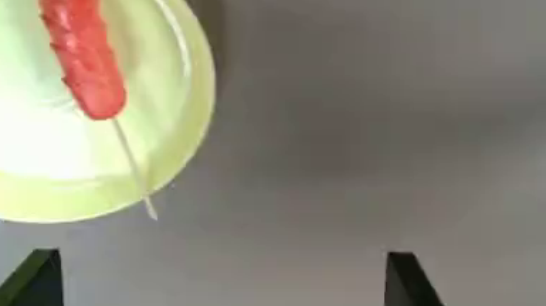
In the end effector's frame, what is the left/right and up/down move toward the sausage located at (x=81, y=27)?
The move is 0.074 m left and 0.064 m up.
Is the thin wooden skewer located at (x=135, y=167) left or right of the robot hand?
Confirmed: left.
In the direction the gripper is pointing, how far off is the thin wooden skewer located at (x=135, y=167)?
0.174 m ahead.
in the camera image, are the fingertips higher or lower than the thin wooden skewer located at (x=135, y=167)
The fingertips are lower in the camera image.
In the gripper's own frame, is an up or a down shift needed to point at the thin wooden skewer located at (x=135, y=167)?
To aim directly at the thin wooden skewer located at (x=135, y=167), the end effector must shift, in its own frame, down.
